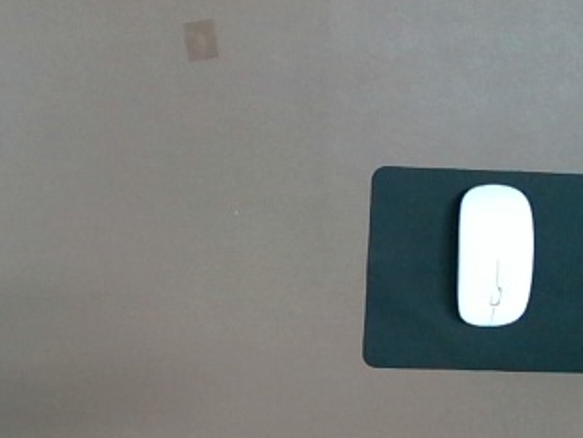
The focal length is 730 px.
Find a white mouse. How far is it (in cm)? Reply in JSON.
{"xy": [493, 214], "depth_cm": 57.8}
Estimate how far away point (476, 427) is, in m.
0.60
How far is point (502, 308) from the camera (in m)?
0.58
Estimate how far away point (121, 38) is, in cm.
56.8
